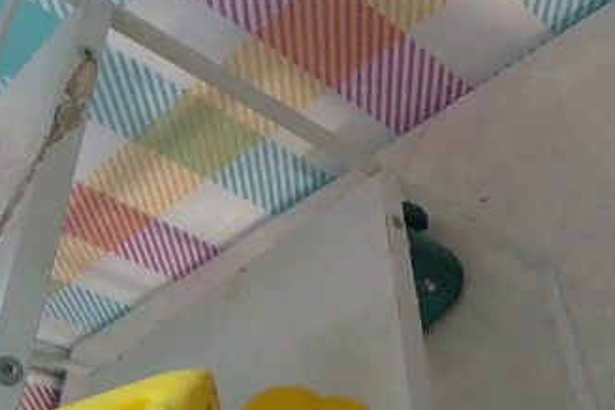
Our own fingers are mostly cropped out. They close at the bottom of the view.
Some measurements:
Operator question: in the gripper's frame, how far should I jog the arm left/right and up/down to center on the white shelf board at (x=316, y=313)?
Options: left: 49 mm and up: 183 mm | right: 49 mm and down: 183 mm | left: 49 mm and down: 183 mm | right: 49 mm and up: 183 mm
left: 49 mm and down: 183 mm
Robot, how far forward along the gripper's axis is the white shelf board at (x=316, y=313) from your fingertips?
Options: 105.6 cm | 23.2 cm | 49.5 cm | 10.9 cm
23.2 cm
